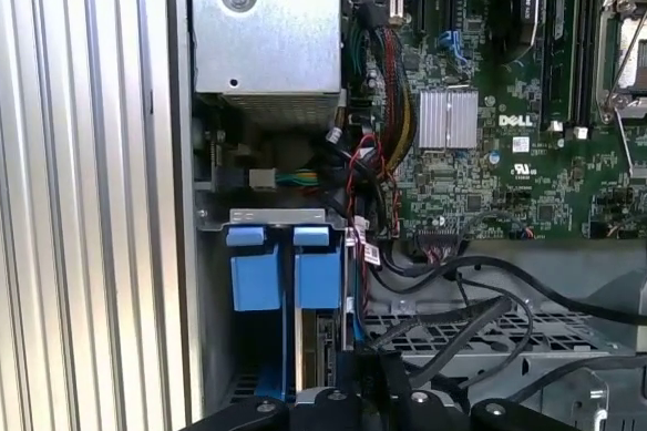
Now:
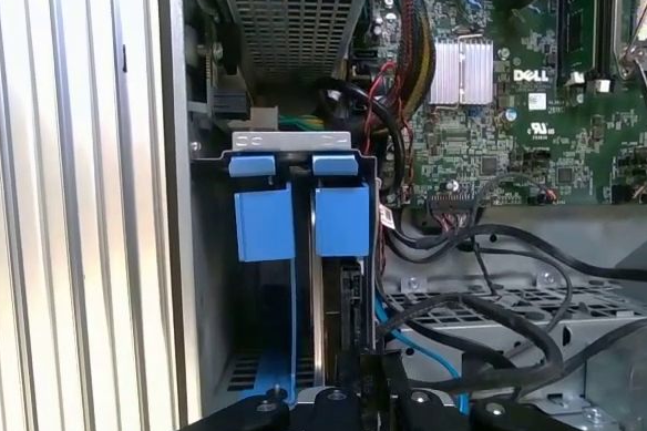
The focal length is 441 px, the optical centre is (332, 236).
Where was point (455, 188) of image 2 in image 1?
[442, 223]
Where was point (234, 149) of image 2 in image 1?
[231, 221]
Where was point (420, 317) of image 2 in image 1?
[398, 342]
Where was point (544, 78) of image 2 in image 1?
[528, 122]
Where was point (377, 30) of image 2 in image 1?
[371, 83]
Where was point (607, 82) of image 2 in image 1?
[585, 130]
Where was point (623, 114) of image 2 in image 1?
[603, 156]
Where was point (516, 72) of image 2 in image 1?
[502, 118]
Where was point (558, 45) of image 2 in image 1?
[542, 93]
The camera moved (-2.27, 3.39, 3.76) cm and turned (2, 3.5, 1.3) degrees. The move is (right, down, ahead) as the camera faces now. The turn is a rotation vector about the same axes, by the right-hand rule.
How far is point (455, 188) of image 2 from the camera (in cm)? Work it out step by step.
In image 1: (442, 223)
Lens distortion: small
Corrected for the turn = (442, 223) rotated by (-2, -3.5, -1.3) degrees = (414, 236)
Parallax in y = 236 − 188 = 48 px
Pixels from centre = 236 − 236 = 0 px
Depth = (focal length × move down − pixels from centre × move ahead) / parallax = (441 × 3.39 − 0 × 3.76) / 48 = (1494.99 − 0) / 48 = 1494.99 / 48 = 31.1 cm
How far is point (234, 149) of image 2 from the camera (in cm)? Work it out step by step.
In image 1: (231, 221)
Lens distortion: small
Corrected for the turn = (231, 221) rotated by (-2, -3.5, -1.3) degrees = (202, 239)
Parallax in y = 239 − 149 = 90 px
Pixels from centre = 239 − 236 = 3 px
Depth = (focal length × move down − pixels from centre × move ahead) / parallax = (441 × 3.39 − 3 × 3.76) / 90 = (1494.99 − 11.28) / 90 = 1483.71 / 90 = 16.5 cm
